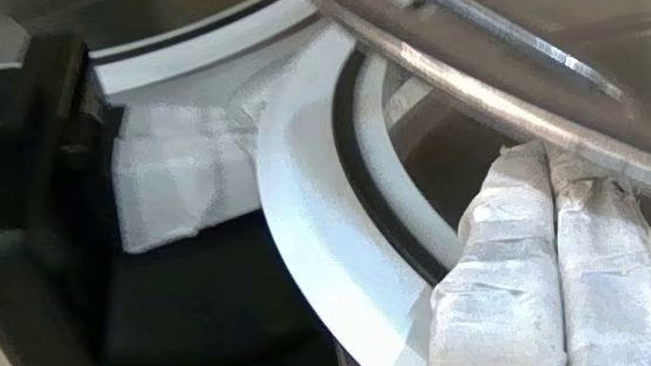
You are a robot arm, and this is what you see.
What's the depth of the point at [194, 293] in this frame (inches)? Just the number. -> 16.7
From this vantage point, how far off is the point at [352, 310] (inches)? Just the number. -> 5.9
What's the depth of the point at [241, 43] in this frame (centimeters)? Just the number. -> 40.5
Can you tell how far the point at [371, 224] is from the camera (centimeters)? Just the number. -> 16.7
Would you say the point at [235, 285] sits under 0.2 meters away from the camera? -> no
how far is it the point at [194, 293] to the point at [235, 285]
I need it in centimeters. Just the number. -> 2.2
